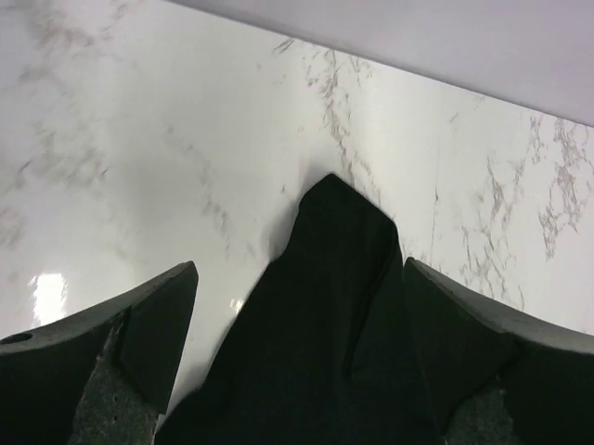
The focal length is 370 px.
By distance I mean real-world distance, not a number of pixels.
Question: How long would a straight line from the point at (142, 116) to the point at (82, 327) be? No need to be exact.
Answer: 15 cm

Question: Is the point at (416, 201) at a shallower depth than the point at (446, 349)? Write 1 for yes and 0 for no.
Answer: 0

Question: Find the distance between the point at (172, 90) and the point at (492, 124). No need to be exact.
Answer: 26 cm

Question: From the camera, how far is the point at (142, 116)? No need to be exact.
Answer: 20 cm

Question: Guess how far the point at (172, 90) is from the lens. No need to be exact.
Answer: 20 cm

